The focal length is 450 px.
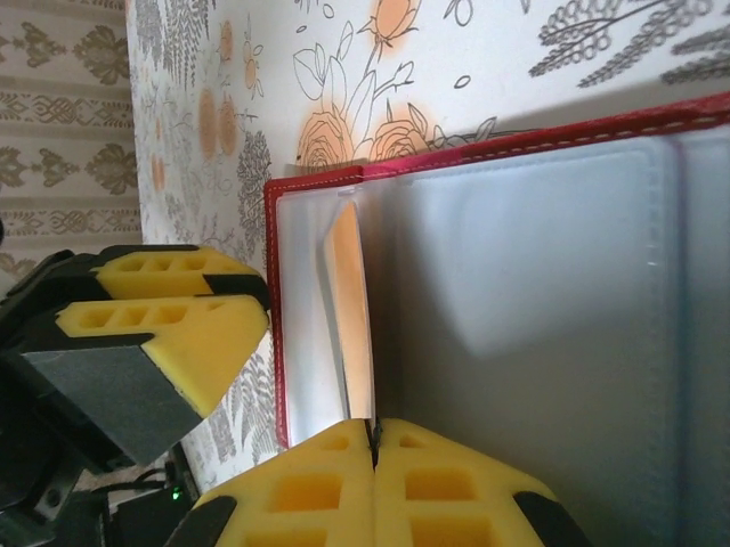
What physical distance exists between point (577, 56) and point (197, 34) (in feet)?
0.821

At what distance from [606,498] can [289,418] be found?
12.0 cm

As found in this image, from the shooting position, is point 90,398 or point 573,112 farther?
point 90,398

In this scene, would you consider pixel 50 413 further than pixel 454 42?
Yes

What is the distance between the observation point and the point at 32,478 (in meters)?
0.140

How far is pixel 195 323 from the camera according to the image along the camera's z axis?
14.1 centimetres

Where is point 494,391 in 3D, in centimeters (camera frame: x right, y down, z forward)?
(2.5, 2.3, 8.7)

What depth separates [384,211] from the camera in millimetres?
112

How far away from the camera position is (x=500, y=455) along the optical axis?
3.48 inches

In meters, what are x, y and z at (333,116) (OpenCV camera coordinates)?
(-0.011, -0.048, 0.136)

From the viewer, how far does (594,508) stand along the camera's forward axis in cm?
7.3

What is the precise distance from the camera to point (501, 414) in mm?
86

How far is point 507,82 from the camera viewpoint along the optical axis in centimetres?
8.2

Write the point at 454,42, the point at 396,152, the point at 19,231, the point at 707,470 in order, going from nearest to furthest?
the point at 707,470, the point at 454,42, the point at 396,152, the point at 19,231

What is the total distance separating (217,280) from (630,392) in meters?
0.139

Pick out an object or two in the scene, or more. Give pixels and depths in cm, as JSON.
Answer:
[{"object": "credit card", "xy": [348, 295], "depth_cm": 11.4}]

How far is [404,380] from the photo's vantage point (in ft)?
0.367
